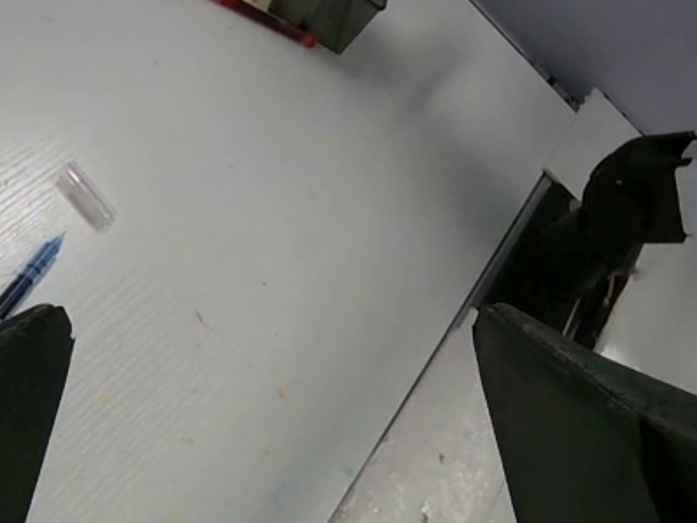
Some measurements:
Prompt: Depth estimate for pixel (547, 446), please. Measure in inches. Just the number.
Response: 4.4

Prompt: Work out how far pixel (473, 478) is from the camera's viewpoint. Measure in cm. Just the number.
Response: 47.1

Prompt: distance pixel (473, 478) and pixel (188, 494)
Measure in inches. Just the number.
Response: 7.9

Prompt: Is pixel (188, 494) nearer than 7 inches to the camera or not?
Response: No.

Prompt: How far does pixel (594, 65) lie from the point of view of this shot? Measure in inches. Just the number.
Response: 30.8

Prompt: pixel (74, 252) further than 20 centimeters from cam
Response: Yes.

